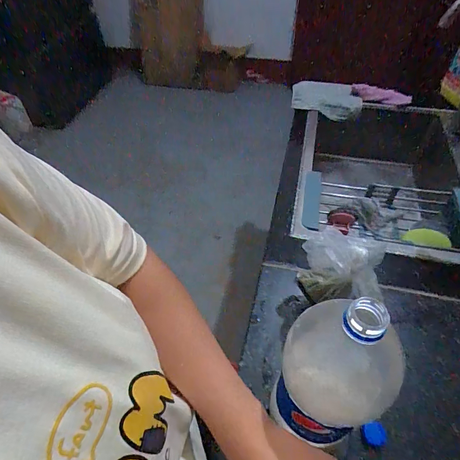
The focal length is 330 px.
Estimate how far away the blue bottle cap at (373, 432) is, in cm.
46.6
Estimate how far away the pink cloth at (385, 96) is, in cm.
103.6
